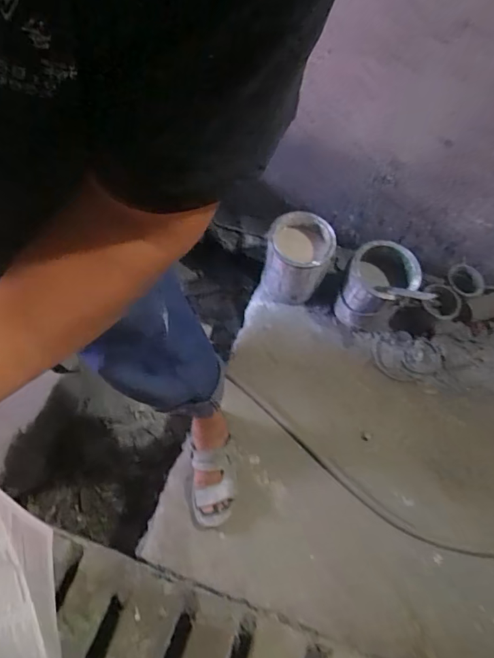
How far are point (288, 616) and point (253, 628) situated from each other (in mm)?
81

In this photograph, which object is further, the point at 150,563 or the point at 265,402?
the point at 265,402

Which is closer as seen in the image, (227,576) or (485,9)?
(485,9)

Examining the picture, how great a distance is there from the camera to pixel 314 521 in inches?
44.41

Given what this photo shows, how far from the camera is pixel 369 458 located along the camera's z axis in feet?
4.053

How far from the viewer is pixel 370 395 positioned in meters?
1.291

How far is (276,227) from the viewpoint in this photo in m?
1.197

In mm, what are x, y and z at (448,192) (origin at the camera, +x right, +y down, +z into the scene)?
(506, -345, 1122)

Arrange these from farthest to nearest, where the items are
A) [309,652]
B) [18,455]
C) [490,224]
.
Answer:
[18,455]
[490,224]
[309,652]

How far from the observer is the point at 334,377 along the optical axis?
128.0cm

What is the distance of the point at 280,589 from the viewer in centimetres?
102.5

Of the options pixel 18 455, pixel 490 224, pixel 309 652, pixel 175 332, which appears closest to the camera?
pixel 175 332

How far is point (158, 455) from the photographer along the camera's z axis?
138.3cm

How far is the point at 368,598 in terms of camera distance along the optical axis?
1.038 metres

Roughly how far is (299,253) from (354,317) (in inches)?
9.69

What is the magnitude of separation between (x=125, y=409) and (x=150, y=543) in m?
0.510

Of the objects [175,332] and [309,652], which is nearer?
[175,332]

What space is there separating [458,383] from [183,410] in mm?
852

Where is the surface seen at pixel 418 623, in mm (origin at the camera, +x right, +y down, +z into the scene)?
(392, 673, 1024)

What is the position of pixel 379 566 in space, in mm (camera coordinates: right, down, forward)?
(318, 570, 1075)

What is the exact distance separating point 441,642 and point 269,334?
83.2 cm

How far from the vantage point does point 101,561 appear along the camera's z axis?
104.1cm

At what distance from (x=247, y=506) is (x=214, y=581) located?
17.5 centimetres
